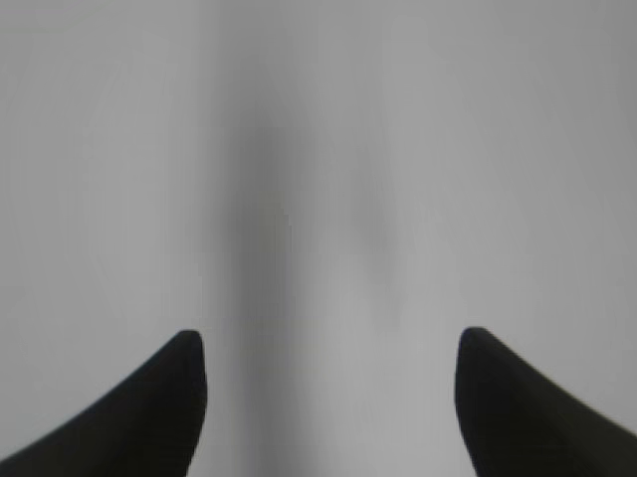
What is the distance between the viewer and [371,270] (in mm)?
333

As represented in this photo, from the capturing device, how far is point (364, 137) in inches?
13.42

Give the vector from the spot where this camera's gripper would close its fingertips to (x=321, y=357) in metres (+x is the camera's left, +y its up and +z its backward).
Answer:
(0.002, -0.059, -0.215)

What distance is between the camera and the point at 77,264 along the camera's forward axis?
374 mm

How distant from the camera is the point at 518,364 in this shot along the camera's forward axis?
3.84 inches

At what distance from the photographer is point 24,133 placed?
39.1cm

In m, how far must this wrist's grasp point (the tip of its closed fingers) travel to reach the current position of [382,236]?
0.22

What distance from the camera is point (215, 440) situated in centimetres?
34.5

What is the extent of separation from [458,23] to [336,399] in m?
0.27

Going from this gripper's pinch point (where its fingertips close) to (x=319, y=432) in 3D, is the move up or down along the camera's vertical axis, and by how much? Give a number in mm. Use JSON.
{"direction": "down", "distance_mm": 108}

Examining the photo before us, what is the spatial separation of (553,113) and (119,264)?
322mm

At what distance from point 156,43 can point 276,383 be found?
0.27m

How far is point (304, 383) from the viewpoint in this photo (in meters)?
0.34

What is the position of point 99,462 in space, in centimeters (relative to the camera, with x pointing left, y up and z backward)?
(3.2, -3.4, -7.0)

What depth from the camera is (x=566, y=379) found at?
1.008ft

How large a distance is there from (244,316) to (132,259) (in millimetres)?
96

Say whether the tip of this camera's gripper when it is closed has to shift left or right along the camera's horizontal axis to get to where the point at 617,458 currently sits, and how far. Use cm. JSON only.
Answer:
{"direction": "right", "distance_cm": 3.9}

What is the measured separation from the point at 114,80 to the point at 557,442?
1.278ft

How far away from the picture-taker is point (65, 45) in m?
0.39

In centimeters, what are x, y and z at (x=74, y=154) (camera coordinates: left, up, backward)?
(19.2, 5.4, -38.2)

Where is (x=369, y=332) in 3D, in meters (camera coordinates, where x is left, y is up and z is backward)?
(-0.033, -0.073, -0.331)

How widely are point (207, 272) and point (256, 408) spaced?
10.1cm
